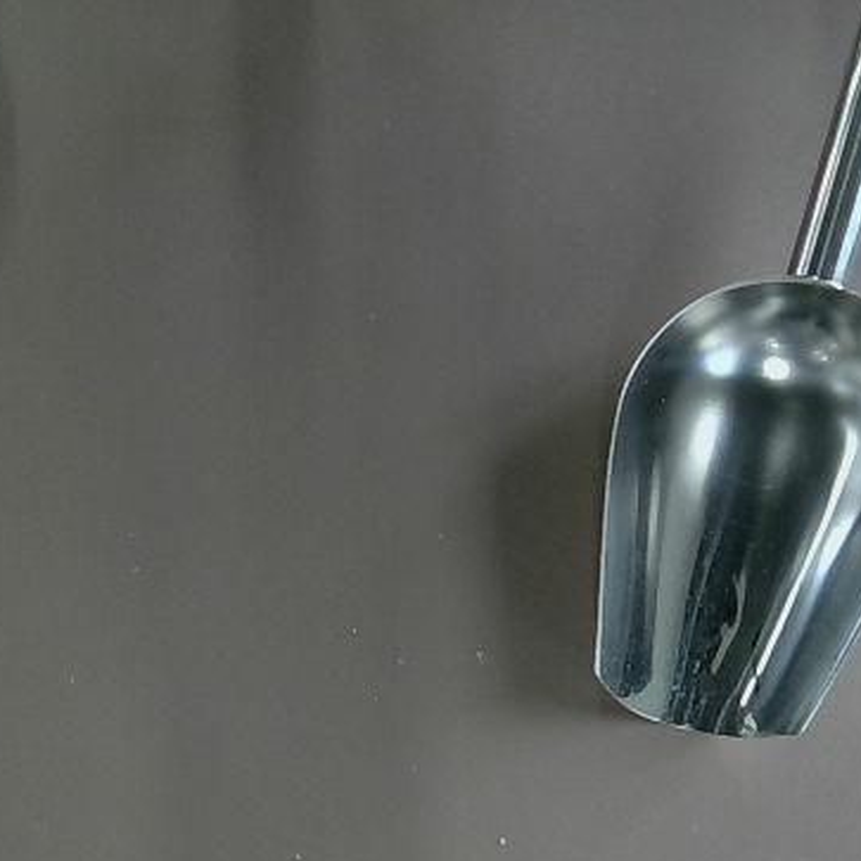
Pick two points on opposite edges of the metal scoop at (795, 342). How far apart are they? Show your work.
Actual size ~ 21.0 cm
Endpoints: (717, 734), (852, 57)
Size in pixels = sqrt((852 - 717)**2 + (734 - 57)**2) = 690 px
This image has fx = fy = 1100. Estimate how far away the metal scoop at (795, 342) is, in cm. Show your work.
Distance from the camera = focal length * actual size / size in pixels = 1100 * 21.0 / 690 = 33.5 cm
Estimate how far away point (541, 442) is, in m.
0.371
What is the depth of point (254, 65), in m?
0.372
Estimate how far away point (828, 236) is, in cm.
32.4
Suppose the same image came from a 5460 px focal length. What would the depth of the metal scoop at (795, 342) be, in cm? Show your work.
Distance from the camera = focal length * actual size / size in pixels = 5460 * 21.0 / 690 = 166.2 cm
